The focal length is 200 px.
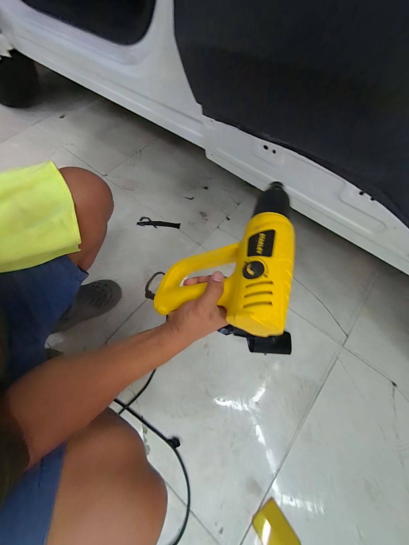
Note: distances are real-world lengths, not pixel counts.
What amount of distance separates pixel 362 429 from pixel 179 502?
1.748 ft

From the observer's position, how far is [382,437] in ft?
1.807

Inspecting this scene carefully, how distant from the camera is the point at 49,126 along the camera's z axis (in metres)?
1.123

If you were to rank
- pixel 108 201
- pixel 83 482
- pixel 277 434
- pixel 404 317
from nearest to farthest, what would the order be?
pixel 83 482, pixel 108 201, pixel 277 434, pixel 404 317

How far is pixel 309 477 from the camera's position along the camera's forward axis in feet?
1.730

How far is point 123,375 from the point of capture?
26.7cm

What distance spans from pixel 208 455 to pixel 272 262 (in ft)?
1.945

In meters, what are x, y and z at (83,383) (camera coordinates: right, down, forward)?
(-0.156, 0.144, 0.254)

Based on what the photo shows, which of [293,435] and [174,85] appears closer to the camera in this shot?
[174,85]

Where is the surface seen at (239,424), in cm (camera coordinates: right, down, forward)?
(9.9, 43.7, 56.2)

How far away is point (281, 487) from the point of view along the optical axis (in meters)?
0.523

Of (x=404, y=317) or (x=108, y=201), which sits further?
(x=404, y=317)

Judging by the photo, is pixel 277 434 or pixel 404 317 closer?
pixel 277 434

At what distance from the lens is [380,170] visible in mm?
485

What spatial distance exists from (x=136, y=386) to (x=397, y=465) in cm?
75.4

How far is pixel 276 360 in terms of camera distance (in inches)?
24.20

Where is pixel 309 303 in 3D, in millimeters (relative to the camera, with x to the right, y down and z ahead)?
(371, 111, 700)

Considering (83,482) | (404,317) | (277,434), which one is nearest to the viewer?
(83,482)

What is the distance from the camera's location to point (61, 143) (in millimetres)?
1066

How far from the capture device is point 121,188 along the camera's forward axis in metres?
0.905

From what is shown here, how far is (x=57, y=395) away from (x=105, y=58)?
32.39 inches

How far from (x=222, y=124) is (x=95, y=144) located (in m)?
0.975

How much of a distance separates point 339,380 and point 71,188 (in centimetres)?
86.1
